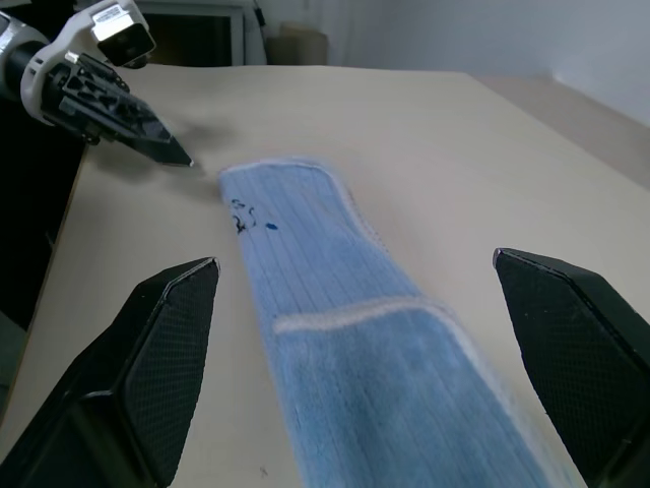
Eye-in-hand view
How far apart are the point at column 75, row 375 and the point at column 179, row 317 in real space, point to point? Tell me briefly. approx 0.8 inches
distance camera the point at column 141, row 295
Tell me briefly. Close to 2.8 inches.
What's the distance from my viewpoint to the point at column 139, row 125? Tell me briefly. Depth: 12.4 inches.
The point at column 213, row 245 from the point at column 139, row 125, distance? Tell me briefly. About 4.5 inches, straight-line.
